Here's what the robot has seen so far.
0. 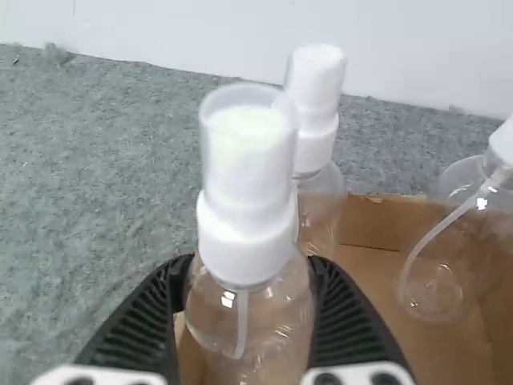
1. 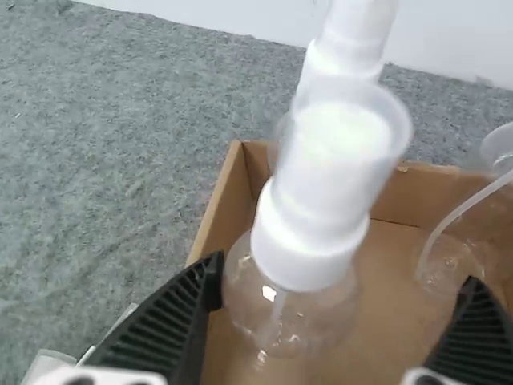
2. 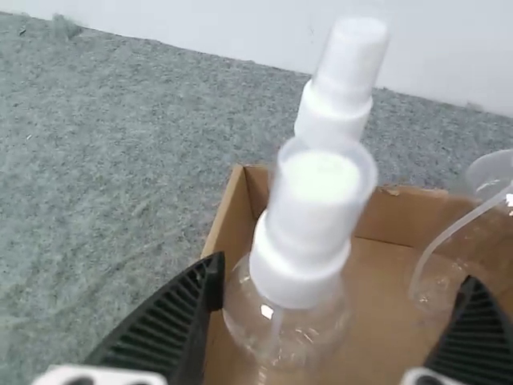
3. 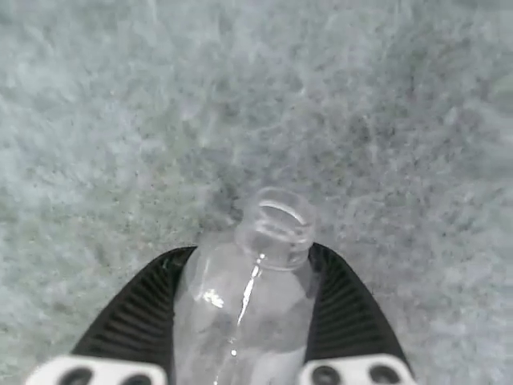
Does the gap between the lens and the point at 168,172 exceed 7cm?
yes
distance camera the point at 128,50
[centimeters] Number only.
12.0
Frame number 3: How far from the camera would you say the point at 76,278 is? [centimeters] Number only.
14.2
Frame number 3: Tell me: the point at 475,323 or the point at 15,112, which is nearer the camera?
point at 15,112
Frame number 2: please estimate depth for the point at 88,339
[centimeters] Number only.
22.3
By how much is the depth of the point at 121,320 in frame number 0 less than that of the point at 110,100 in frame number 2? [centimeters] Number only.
24.9
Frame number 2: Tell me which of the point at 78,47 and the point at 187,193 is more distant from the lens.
point at 78,47
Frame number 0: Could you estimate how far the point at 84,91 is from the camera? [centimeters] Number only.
37.8
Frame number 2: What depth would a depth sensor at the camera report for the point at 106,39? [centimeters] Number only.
38.8
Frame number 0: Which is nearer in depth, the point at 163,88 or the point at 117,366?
point at 117,366
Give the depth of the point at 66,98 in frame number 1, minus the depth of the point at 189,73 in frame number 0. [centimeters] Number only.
-6.8
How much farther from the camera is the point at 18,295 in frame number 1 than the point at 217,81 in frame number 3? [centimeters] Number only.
9.9
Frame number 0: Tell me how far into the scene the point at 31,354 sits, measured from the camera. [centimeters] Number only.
22.2
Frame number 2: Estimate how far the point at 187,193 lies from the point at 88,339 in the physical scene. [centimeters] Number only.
11.7
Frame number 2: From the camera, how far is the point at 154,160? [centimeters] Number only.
30.2
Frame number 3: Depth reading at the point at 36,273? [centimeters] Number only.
14.1
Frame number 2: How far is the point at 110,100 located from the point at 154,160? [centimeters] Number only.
8.8
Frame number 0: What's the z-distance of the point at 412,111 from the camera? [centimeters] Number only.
34.1
